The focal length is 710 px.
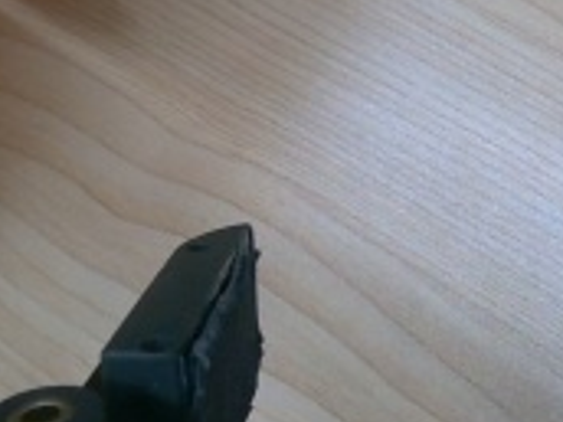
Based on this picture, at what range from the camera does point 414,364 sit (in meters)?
0.171

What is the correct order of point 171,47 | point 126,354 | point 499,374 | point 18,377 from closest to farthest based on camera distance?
point 126,354 < point 499,374 < point 18,377 < point 171,47

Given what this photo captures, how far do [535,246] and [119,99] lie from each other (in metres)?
0.123

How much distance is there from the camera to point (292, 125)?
0.198 m

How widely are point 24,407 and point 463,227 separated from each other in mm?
131

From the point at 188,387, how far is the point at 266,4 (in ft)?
0.533

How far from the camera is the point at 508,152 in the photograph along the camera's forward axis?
0.608 ft

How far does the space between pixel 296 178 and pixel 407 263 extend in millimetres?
38

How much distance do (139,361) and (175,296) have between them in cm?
1.4

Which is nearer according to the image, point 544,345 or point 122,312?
point 544,345

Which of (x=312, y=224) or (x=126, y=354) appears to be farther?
(x=312, y=224)

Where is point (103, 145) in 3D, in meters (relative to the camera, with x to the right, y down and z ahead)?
(-0.049, -0.018, 0.206)

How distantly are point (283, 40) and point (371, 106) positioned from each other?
0.034m

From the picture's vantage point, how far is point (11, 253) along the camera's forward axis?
0.200m

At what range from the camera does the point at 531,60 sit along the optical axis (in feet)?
0.634

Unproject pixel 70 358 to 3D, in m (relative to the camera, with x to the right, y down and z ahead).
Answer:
(-0.052, 0.037, 0.187)

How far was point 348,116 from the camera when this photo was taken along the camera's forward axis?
0.197 meters

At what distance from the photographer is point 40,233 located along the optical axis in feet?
0.657

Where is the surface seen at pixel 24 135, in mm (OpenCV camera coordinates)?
(-71, -21, 212)

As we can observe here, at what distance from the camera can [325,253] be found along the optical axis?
184mm

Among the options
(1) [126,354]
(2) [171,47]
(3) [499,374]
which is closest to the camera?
(1) [126,354]

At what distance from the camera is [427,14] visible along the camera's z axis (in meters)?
0.204

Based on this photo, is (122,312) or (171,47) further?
(171,47)
